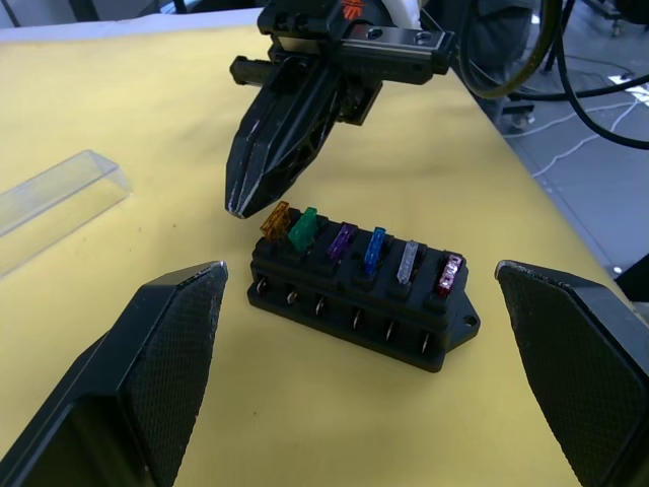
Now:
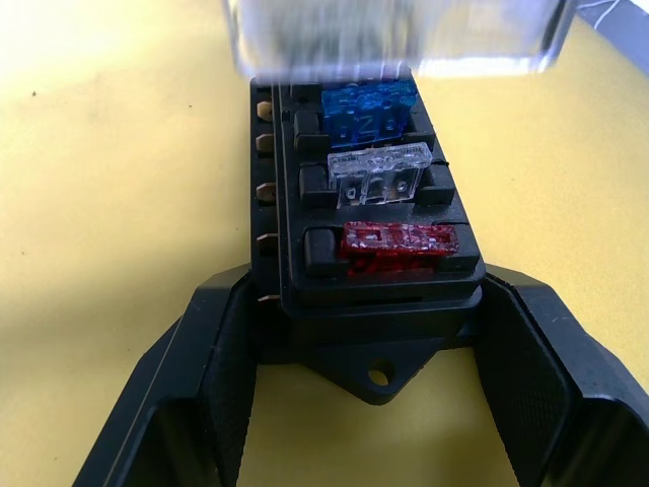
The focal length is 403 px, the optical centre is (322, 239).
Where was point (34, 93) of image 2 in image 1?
[177, 229]
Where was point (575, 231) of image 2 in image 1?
hidden
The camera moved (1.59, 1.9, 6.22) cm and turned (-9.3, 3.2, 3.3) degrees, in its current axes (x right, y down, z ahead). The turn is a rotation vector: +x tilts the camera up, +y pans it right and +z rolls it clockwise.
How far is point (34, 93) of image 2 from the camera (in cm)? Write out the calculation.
Match in image 1: (177, 229)
Lens distortion: small
Without the rotation = (177, 229) rotated by (9.3, -3.2, -3.3) degrees = (146, 171)
Disparity in x = 146 - 34 = 112 px
Pixels from centre = 146 - 322 = -176 px
Depth = (focal length · move right - pixels from centre · move ahead) / disparity = (403 · 1.59 - (-176) · 6.22) / 112 = (640.77 - (-1094.72)) / 112 = 1735.49 / 112 = 15.5 cm
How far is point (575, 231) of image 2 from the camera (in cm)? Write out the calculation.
Match in image 1: hidden, so can't triangulate
Depth by eye ≈ 11.3 cm
